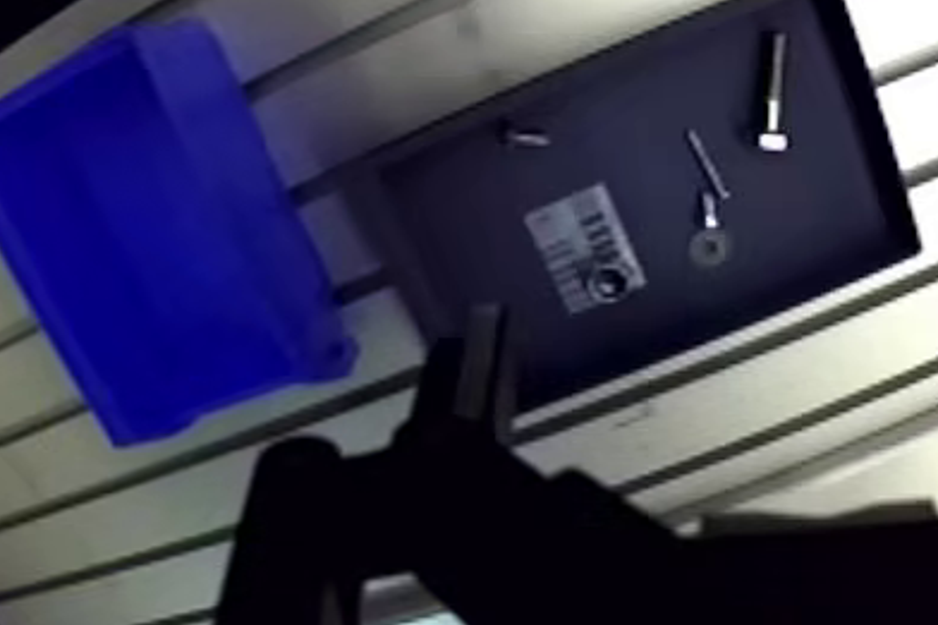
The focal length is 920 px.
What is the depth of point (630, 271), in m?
0.40
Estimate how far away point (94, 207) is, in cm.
38.5
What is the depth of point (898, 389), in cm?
43.2
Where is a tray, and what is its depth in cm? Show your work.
Position in the image: (857, 176)
Edges: (410, 298), (876, 106)
Span in pixels = sqrt((876 - 410)**2 + (298 - 106)**2) = 504 px
Physical span ~ 20.8 cm
Depth = focal length * physical span / span in pixels = 920 * 20.8 / 504 = 38.0 cm
